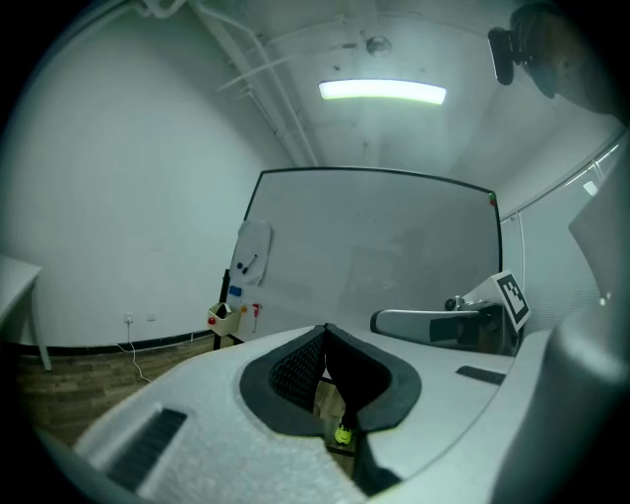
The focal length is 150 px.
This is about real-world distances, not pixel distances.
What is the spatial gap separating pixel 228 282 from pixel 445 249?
956 millimetres

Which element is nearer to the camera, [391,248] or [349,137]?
[391,248]

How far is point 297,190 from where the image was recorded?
0.666m

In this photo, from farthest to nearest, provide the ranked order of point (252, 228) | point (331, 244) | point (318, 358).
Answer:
point (252, 228) → point (331, 244) → point (318, 358)

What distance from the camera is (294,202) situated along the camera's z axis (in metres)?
0.657

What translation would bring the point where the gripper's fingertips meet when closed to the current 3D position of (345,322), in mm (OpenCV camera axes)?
(87, 196, 385)

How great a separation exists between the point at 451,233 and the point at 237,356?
67.9 cm

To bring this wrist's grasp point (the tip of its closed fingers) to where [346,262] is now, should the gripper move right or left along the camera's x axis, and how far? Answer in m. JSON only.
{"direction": "right", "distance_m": 0.098}

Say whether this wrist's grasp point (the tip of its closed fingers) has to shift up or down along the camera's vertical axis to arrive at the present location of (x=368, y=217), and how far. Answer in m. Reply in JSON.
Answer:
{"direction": "up", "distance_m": 0.190}

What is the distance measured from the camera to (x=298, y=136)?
2.221 m

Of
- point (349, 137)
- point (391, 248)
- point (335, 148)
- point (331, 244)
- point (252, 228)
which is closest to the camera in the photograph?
point (391, 248)

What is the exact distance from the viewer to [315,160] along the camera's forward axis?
283.1 cm

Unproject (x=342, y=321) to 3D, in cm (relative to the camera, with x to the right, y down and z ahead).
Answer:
(8.5, 24.7, 49.8)

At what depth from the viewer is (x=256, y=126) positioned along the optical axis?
1826 mm

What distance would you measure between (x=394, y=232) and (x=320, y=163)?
9.937 feet

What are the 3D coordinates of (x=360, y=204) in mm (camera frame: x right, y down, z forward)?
(171, -193, 570)

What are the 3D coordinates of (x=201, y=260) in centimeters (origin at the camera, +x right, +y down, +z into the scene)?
(-143.3, 10.0, 155.1)

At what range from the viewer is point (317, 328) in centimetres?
9.9

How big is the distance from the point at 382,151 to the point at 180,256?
3274 mm

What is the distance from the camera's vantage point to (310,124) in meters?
2.077

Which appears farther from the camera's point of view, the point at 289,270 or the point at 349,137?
the point at 349,137

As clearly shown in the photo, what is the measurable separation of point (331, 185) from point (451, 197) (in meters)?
0.517

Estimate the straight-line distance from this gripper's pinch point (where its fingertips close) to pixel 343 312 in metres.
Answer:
0.435

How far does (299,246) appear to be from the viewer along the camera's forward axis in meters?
0.605

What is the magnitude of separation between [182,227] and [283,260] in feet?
4.896

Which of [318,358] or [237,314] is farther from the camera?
[237,314]

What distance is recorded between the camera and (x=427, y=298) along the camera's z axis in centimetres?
43.3
